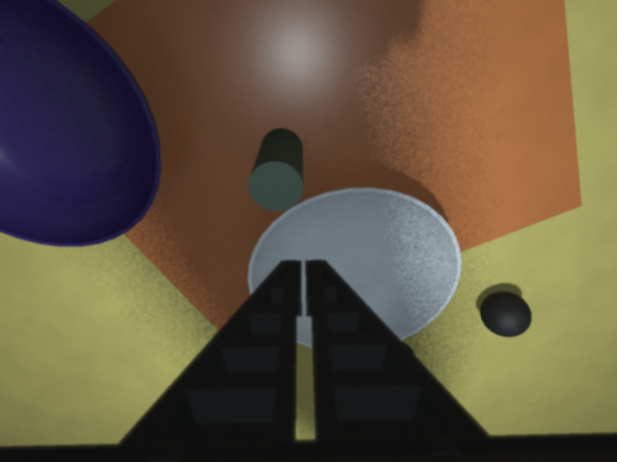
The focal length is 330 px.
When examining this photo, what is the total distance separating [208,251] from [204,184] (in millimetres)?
66

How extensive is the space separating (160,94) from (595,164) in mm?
330

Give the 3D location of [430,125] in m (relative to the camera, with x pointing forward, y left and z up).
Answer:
(0.242, -0.089, 0.077)

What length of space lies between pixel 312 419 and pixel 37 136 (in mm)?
435

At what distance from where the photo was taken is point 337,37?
0.212 m

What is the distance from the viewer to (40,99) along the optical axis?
0.225 meters

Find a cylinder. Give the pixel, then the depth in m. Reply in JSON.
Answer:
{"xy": [278, 171], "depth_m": 0.188}

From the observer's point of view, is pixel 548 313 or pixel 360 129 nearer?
pixel 360 129

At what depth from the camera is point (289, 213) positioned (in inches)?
9.45

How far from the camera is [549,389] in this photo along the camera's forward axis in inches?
16.64

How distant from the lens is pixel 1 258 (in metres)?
0.301

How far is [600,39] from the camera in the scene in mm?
215

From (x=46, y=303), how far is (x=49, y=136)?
0.603 ft

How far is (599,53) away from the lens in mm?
220

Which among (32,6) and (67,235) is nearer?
(32,6)

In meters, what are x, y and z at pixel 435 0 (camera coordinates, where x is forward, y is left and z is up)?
(0.202, -0.077, 0.140)

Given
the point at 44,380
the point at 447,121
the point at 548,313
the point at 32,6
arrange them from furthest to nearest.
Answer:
1. the point at 44,380
2. the point at 548,313
3. the point at 447,121
4. the point at 32,6

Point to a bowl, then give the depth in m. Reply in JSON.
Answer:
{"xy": [368, 253], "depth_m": 0.298}

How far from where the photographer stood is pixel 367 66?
8.71 inches

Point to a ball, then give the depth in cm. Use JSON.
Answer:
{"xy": [505, 314], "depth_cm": 30.0}
